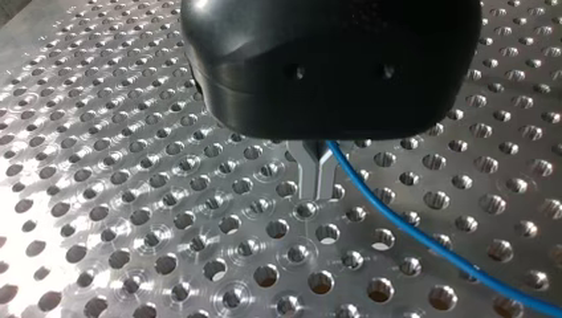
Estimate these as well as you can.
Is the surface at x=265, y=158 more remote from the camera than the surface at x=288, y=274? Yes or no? yes
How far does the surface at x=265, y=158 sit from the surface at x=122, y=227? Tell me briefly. Roughly 6.9 cm in a straight line.
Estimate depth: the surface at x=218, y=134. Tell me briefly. Maybe 20.1 cm.
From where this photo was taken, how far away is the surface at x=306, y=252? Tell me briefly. 15.4 cm, roughly.
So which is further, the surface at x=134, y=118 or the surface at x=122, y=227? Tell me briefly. The surface at x=134, y=118 is more distant.
